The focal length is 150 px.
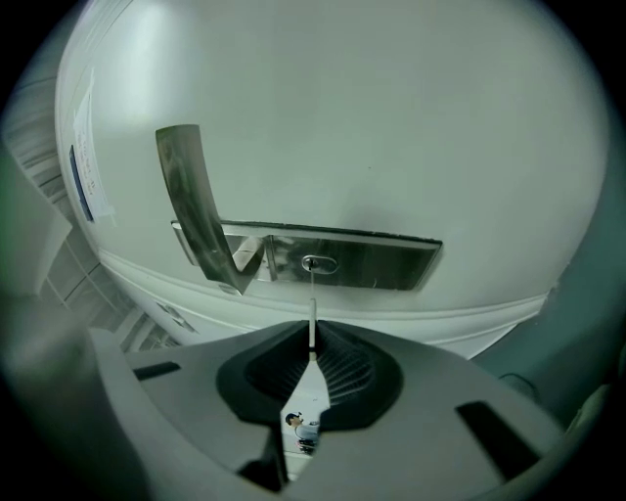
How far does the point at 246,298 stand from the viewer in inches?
8.96

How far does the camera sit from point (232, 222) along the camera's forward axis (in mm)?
143

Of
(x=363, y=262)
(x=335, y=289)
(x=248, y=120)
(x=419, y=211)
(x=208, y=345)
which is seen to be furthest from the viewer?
(x=335, y=289)

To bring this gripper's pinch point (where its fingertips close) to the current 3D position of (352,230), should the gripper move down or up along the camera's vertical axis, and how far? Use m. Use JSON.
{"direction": "up", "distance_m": 0.070}

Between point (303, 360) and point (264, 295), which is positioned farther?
point (264, 295)

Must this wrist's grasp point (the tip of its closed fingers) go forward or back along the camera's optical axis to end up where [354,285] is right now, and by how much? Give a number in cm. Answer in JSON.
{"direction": "forward", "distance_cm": 5.8}

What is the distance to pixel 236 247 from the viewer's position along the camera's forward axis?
0.144 m

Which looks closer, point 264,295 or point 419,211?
point 419,211

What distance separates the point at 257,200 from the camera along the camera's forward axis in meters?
0.127

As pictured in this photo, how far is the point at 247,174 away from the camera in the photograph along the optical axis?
114 mm

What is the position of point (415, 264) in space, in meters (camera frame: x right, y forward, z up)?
(0.107, 0.139, -0.017)

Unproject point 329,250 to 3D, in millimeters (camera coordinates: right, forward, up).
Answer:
(14, 139, -1)

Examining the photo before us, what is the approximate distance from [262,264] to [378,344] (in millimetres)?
130

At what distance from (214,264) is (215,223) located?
2.9 cm

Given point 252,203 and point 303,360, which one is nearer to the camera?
point 303,360

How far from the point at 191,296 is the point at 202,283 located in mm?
75

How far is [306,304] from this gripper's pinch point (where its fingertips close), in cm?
11.4

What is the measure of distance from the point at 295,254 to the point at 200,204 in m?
0.094

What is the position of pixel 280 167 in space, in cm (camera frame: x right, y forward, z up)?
(-2.8, 10.9, 6.5)

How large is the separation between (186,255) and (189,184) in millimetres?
177

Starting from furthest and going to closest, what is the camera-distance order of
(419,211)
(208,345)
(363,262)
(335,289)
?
(335,289), (363,262), (419,211), (208,345)

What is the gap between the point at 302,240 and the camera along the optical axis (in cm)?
13.5

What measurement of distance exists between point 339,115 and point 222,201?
12.9 centimetres

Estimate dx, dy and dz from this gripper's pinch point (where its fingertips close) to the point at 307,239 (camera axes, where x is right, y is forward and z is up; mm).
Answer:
(1, 27, 62)

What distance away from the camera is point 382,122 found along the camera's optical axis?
0.265 ft

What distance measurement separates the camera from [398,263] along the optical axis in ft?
0.461

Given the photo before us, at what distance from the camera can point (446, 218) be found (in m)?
0.113
